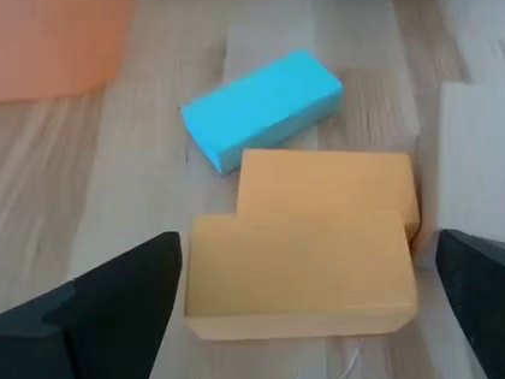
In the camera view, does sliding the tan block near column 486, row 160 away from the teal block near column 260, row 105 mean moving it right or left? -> right
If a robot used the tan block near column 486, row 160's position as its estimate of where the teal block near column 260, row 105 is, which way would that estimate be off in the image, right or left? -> right
